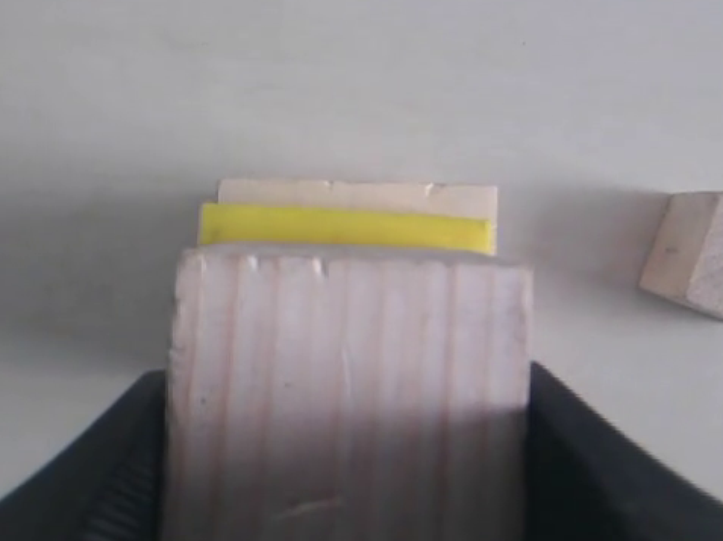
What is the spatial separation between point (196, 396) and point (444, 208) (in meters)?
0.127

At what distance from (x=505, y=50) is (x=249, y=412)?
0.760ft

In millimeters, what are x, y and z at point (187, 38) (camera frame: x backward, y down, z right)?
(-290, -92, -69)

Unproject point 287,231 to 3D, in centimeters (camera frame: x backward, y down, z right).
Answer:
(-15.6, -0.8, -1.6)

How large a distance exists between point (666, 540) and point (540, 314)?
231 millimetres

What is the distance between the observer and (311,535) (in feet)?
0.243

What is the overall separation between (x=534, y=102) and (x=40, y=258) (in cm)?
20.5

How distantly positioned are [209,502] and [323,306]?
0.028 metres

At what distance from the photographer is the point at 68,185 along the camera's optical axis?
0.293 metres

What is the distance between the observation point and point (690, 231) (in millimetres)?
265

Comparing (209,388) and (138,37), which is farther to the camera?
(138,37)

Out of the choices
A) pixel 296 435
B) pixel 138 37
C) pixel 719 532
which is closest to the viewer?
pixel 719 532

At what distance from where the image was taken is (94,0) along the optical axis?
0.947ft

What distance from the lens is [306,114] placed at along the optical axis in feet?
0.959

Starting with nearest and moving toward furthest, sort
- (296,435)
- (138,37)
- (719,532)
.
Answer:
(719,532) < (296,435) < (138,37)

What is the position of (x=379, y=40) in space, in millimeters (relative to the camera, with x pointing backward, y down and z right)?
(-292, -91, 7)

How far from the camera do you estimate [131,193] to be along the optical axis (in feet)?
0.961

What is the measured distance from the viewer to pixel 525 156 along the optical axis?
0.962 feet

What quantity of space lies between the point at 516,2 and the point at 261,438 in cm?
24.2

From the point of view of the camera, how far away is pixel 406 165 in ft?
0.963

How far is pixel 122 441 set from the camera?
9.1 cm

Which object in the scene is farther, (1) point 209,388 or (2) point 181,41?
(2) point 181,41

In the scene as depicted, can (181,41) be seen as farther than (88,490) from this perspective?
Yes
